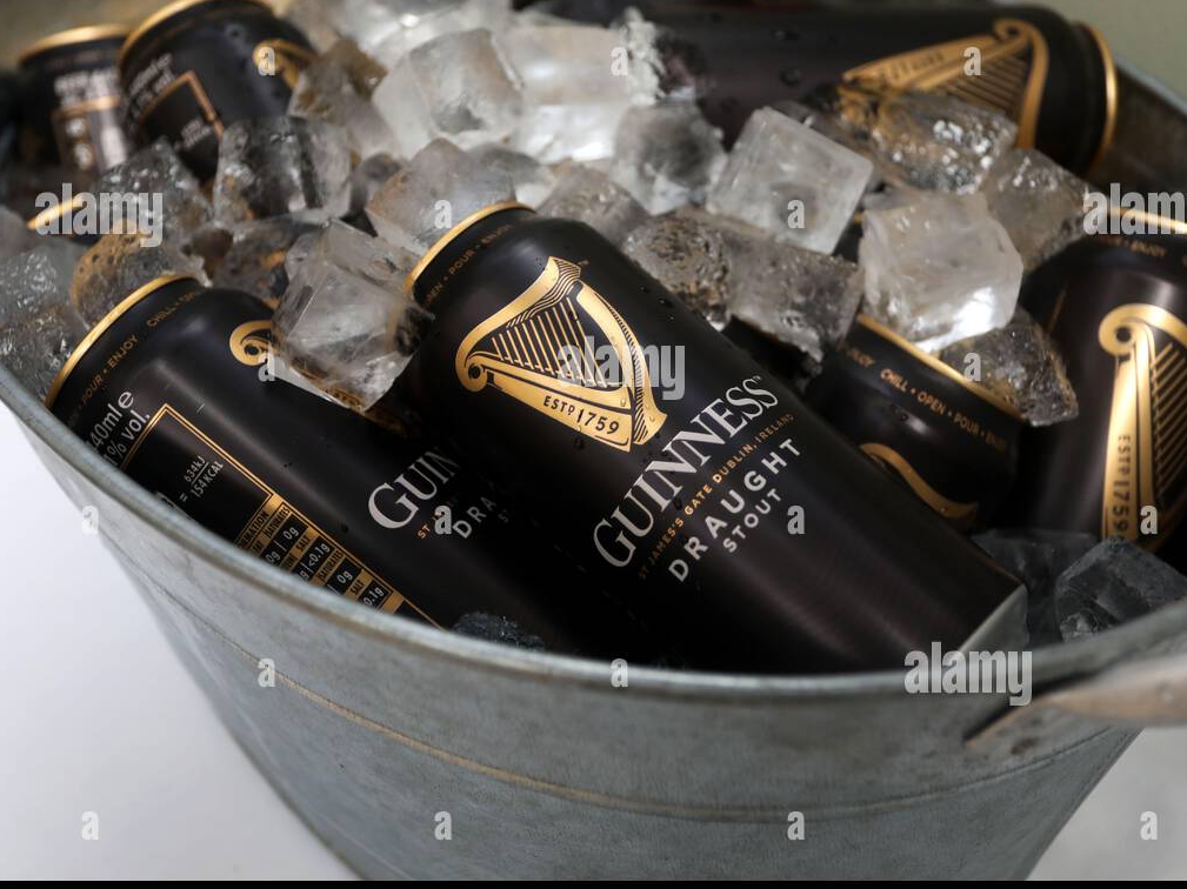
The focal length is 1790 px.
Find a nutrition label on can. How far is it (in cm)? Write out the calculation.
Pixel: (247, 508)
Endpoints: (140, 435), (431, 619)
Apparent size = sqrt((431 - 140)^2 + (619 - 435)^2) = 344 px
Actual size: about 8.1 cm
Distance from the camera = focal length * actual size / apparent size = 1790 * 8.1 / 344 = 42.1 cm
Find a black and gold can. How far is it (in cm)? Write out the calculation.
Pixel: (680, 458)
Endpoints: (418, 266), (955, 646)
Apparent size = sqrt((955 - 418)^2 + (646 - 266)^2) = 658 px
Actual size: about 15.0 cm
Distance from the camera = focal length * actual size / apparent size = 1790 * 15.0 / 658 = 40.8 cm
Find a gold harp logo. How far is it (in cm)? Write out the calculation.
Pixel: (1157, 416)
Endpoints: (1145, 542), (1169, 315)
Apparent size = sqrt((1169 - 1145)^2 + (542 - 315)^2) = 228 px
Actual size: about 6.1 cm
Distance from the camera = focal length * actual size / apparent size = 1790 * 6.1 / 228 = 47.9 cm
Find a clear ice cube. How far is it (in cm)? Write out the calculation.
Pixel: (938, 267)
Endpoints: (866, 208), (1005, 322)
Apparent size = sqrt((1005 - 866)^2 + (322 - 208)^2) = 180 px
Actual size: about 4.8 cm
Distance from the camera = focal length * actual size / apparent size = 1790 * 4.8 / 180 = 47.7 cm
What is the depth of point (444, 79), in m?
0.516
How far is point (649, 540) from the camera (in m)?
0.404
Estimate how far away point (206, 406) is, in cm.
42.5
